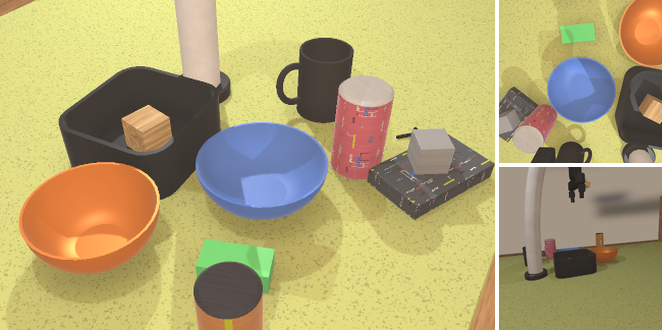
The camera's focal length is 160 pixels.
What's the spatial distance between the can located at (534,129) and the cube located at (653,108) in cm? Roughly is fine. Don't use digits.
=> Twenty-seven centimetres
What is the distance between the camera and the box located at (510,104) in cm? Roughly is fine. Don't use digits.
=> Forty-two centimetres
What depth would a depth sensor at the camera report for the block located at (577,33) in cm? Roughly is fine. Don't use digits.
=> Thirty-six centimetres
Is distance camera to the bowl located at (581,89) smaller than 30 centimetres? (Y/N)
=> N
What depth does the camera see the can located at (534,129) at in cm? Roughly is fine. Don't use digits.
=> Thirty-two centimetres
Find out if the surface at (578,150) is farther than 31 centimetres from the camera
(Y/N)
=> Y
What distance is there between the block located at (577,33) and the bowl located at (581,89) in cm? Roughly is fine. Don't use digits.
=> Fourteen centimetres
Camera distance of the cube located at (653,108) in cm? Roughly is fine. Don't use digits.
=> Thirty-six centimetres
